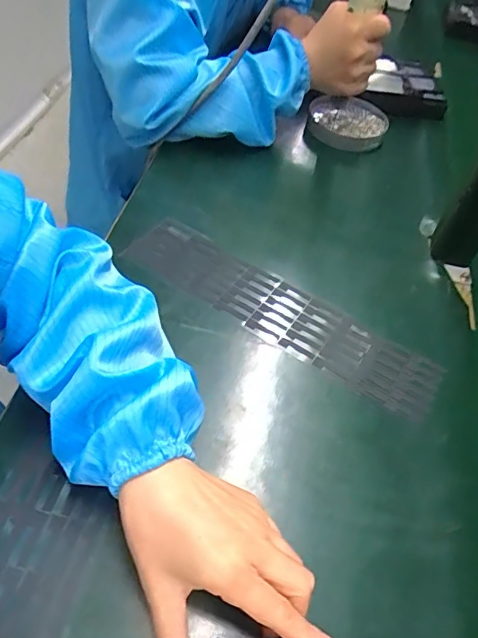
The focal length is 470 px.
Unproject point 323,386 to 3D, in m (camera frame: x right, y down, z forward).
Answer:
(0.075, 0.061, 0.412)

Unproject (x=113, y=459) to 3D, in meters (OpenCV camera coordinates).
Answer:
(-0.076, 0.086, 0.284)

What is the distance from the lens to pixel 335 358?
1.403 ft

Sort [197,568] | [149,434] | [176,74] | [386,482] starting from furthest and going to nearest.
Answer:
[176,74]
[386,482]
[149,434]
[197,568]

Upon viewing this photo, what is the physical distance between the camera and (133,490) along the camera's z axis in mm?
280

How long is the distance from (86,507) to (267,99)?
19.94 inches

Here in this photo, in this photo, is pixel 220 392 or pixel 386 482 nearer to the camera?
pixel 386 482

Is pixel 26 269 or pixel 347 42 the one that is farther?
pixel 347 42

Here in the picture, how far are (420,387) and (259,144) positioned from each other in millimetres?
392

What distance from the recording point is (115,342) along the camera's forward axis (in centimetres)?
31.5

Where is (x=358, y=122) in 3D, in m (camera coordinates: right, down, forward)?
(0.174, -0.282, 0.693)

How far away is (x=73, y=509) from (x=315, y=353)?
23.6cm

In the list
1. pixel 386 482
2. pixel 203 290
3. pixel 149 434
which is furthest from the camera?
pixel 203 290

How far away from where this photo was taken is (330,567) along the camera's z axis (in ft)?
1.039

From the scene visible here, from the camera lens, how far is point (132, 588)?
0.303 metres

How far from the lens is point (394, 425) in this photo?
39.2cm

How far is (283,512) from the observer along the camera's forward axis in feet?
1.115

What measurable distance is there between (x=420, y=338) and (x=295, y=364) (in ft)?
0.446

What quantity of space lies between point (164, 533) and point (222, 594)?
0.047m

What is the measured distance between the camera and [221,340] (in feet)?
1.412

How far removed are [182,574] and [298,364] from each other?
0.210 metres

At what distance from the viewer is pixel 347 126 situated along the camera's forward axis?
682 mm

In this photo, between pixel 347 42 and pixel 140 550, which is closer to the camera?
pixel 140 550
